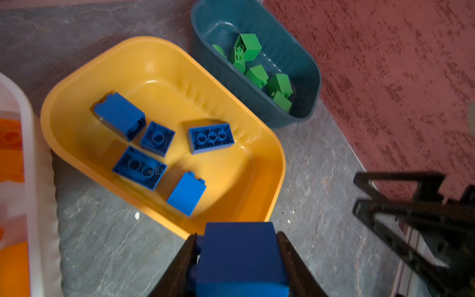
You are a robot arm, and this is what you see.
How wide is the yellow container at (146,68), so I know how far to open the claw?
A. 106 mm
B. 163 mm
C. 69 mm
B.
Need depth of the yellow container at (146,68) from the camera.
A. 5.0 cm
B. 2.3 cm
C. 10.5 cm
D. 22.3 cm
D.
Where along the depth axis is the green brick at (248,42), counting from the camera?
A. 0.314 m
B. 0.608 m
A.
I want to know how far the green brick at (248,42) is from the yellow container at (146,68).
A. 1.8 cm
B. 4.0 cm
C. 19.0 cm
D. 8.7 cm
C.
